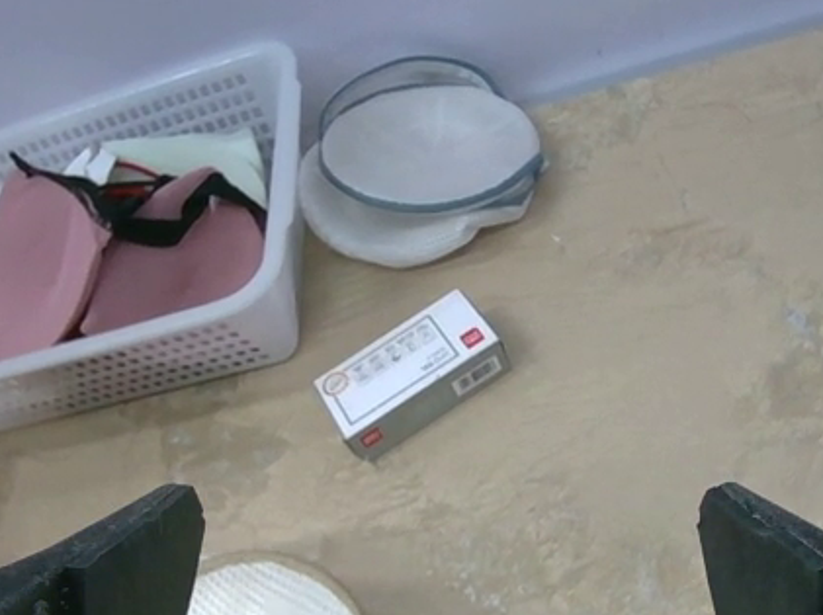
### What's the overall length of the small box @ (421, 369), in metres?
0.109

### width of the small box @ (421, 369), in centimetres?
6.1

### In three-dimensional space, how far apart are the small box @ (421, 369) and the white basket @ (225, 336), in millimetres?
131

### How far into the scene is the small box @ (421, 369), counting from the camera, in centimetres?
51.6

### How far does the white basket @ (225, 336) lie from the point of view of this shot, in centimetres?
54.1

